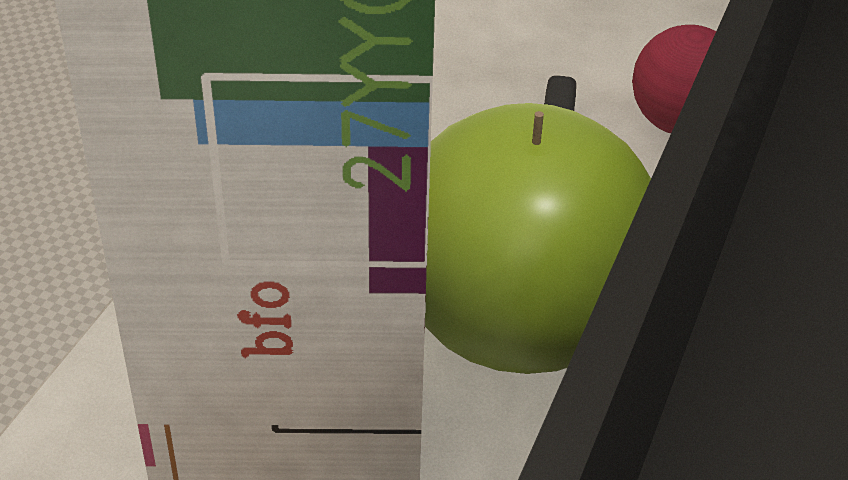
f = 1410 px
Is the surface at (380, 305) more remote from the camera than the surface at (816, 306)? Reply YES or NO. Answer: NO
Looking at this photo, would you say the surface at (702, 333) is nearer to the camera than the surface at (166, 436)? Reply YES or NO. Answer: NO
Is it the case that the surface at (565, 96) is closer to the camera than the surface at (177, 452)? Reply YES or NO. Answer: NO
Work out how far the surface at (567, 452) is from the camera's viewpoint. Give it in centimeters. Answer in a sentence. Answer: It's about 26.4 cm away.
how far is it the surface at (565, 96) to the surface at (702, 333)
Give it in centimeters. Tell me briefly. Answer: Around 11.2 cm.
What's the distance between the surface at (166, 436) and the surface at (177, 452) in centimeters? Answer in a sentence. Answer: My estimate is 0.6 cm.
